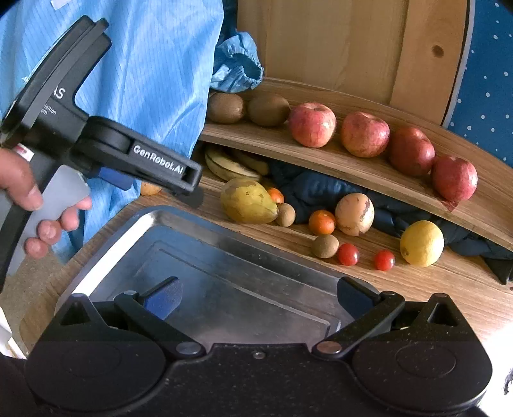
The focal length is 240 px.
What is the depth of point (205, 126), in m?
0.345
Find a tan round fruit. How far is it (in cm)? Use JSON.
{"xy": [354, 214], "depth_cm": 26.3}
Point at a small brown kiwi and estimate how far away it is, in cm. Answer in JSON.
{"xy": [324, 246], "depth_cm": 25.6}
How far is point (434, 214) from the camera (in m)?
0.248
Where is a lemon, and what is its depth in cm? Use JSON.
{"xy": [422, 243], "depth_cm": 23.0}
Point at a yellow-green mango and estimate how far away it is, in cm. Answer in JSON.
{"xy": [248, 201], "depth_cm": 26.3}
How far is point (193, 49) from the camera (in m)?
0.264
